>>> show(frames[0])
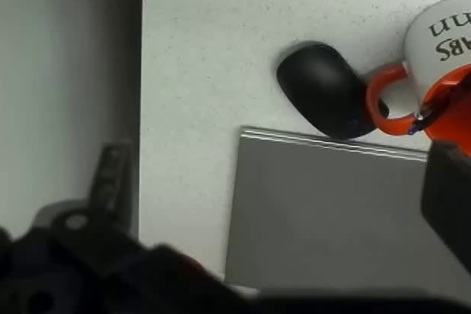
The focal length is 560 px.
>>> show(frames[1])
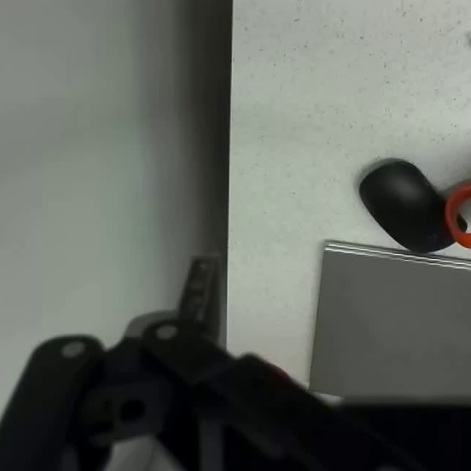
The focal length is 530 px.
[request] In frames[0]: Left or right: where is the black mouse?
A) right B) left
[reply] A
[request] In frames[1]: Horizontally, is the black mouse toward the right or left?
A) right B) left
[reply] A
